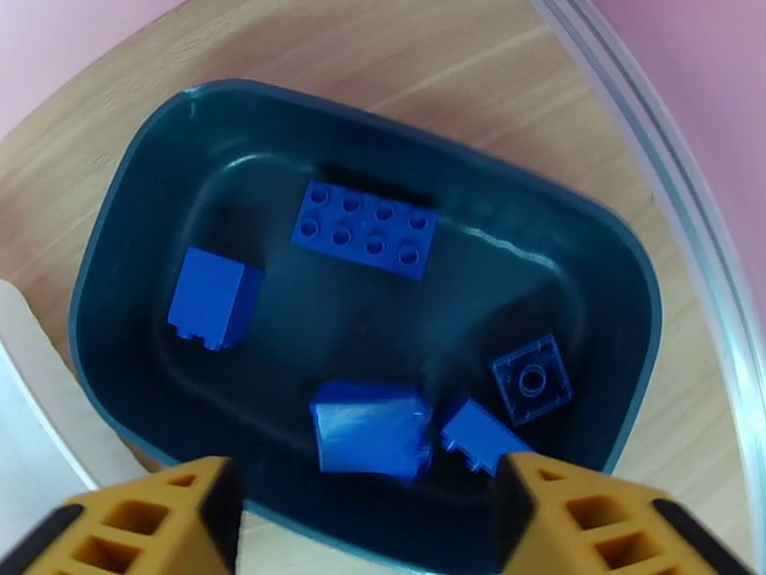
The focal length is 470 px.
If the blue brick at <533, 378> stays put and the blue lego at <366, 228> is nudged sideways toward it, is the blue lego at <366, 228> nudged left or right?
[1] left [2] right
[2]
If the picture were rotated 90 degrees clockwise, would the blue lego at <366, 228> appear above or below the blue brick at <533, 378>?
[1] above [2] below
[1]
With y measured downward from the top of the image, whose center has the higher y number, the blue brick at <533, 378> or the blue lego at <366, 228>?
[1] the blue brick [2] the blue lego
[1]
